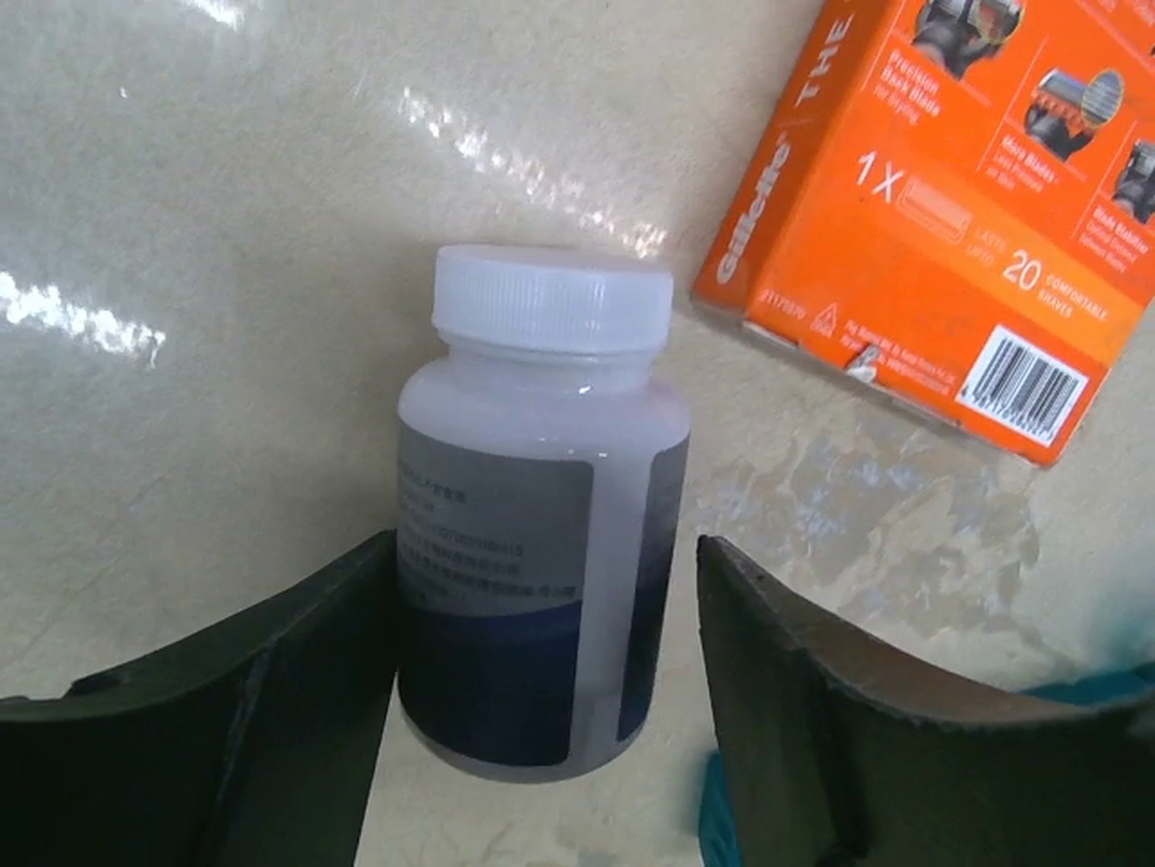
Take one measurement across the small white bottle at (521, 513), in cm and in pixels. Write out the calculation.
Actual size ≈ 4.5 cm
Edges: (398, 505), (677, 525)
Size in the image = √((677 − 398)² + (525 − 505)²) = 280 px
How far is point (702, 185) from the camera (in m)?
0.145
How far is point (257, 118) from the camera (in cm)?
11.8
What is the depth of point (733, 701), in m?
0.112
